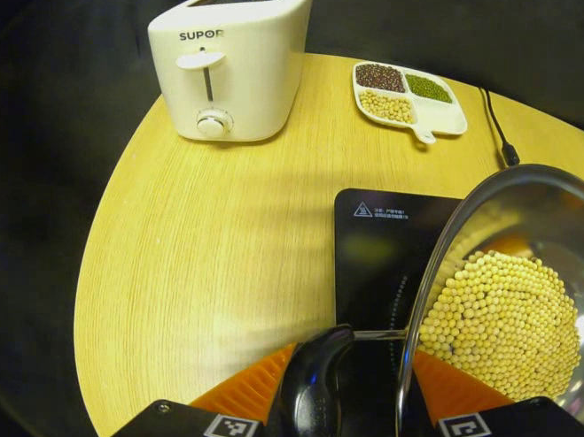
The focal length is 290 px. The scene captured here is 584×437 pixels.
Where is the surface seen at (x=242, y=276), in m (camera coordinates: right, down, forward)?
(-0.039, 0.050, 0.212)

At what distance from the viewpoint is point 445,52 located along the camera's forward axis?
13.21 inches

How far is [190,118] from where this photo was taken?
0.242 metres

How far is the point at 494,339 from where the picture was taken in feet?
0.476

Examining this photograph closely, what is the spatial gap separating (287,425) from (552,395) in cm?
22.5

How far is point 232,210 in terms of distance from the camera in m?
0.240

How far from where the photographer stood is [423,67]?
0.378m

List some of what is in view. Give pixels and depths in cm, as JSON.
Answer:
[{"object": "white toaster", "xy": [229, 58], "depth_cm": 18.1}, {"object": "flat black induction cooktop", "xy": [383, 256], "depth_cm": 18.9}, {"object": "divided white dish", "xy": [408, 90], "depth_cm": 32.5}, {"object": "shiny steel pot", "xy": [535, 291], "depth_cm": 16.1}]

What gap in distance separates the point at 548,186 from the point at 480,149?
0.633 ft

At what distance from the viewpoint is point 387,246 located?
0.633 ft

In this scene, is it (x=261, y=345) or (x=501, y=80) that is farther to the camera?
(x=501, y=80)

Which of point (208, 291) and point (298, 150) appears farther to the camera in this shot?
point (298, 150)

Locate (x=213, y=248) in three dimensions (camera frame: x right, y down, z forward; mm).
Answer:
(-65, 26, 222)

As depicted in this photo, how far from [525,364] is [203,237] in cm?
28.4

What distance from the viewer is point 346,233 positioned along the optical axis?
20.0 centimetres

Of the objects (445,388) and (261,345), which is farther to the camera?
(261,345)

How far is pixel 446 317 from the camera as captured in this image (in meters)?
0.154

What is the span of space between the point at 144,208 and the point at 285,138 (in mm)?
160
